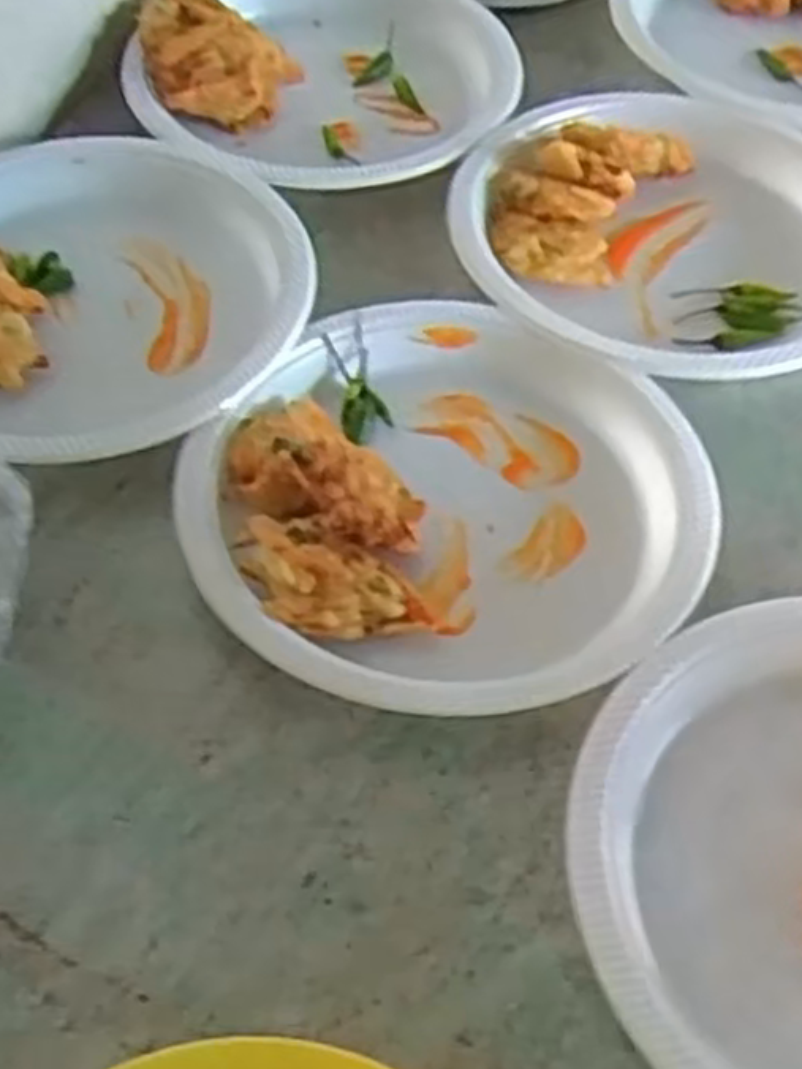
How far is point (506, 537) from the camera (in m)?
0.475
